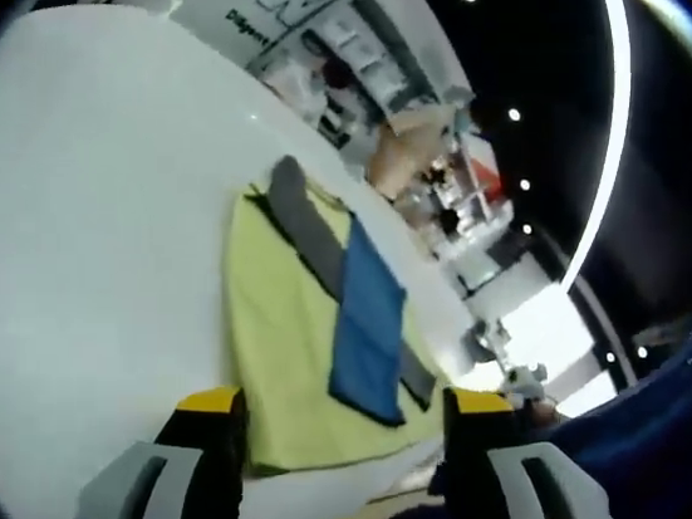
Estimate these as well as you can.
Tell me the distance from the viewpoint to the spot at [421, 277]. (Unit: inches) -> About 33.2 in.
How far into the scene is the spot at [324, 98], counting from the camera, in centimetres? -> About 168.7 cm.
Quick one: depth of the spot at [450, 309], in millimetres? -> About 972 mm.
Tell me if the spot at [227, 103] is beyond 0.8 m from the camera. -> Nope.
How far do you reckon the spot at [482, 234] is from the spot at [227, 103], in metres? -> About 5.400 m.
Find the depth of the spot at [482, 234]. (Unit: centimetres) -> About 489.5 cm.
